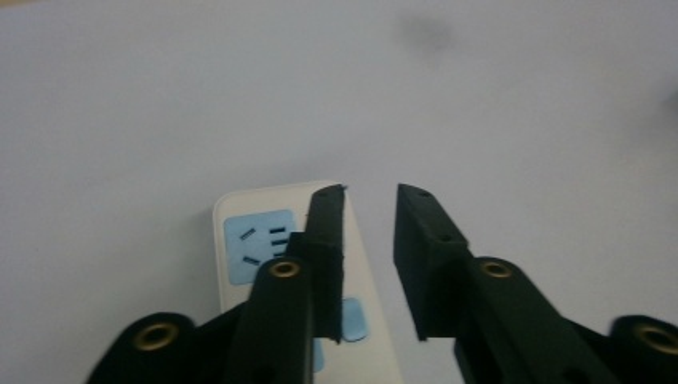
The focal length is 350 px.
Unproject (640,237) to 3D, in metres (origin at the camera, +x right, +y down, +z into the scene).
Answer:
(0.213, 0.033, 0.241)

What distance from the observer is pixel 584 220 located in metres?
0.241

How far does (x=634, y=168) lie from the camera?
0.274 m

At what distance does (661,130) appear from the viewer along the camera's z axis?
0.996ft

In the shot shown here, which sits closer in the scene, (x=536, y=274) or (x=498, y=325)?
(x=498, y=325)

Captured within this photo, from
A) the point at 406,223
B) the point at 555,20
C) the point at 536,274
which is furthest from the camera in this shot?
the point at 555,20

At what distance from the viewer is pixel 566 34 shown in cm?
35.5

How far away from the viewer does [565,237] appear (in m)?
0.231

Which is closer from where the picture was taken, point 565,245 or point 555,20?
point 565,245

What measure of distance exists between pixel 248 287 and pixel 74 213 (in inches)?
4.43

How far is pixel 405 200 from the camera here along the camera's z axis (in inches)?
3.67

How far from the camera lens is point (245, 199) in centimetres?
17.6

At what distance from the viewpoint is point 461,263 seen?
75 millimetres

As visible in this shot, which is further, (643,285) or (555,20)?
(555,20)

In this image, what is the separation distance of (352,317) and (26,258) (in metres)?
0.165

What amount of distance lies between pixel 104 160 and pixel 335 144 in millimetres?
142

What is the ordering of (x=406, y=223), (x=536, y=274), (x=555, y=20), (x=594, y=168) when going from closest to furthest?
1. (x=406, y=223)
2. (x=536, y=274)
3. (x=594, y=168)
4. (x=555, y=20)

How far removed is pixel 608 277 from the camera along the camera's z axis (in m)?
0.221

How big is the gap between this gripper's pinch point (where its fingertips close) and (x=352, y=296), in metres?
0.066

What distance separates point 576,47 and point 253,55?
320 millimetres

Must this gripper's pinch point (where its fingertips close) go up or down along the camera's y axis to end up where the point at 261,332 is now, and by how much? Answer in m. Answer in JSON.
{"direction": "down", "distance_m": 0.017}

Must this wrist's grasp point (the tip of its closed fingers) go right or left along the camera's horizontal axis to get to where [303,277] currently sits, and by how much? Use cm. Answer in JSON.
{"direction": "left", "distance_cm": 1.8}

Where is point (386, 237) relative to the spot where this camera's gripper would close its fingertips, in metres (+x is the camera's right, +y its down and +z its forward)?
(0.019, 0.021, 0.098)

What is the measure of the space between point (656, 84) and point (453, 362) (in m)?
0.355

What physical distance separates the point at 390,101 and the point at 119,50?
0.665ft

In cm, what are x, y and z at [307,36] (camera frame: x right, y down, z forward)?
(-2.5, -13.0, 28.8)

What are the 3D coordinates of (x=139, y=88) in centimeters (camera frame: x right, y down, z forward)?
(-13.5, -7.0, 23.5)
